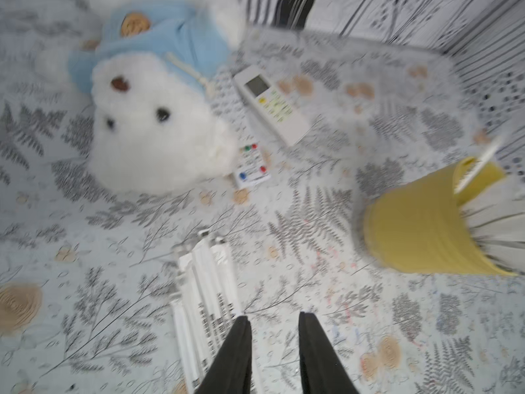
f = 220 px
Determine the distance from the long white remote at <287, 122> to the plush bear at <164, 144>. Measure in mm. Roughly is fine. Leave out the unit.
193
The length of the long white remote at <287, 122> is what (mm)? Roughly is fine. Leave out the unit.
129
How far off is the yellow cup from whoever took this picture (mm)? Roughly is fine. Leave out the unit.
235
